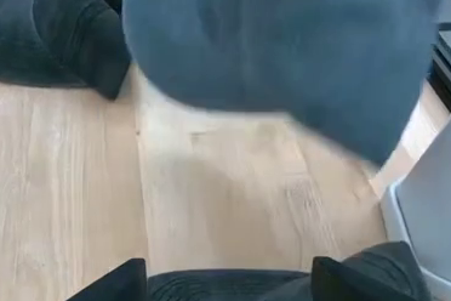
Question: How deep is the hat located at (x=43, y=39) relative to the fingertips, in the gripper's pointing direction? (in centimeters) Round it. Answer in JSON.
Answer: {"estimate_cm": 29}

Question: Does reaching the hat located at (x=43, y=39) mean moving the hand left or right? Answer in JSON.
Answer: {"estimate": "left"}

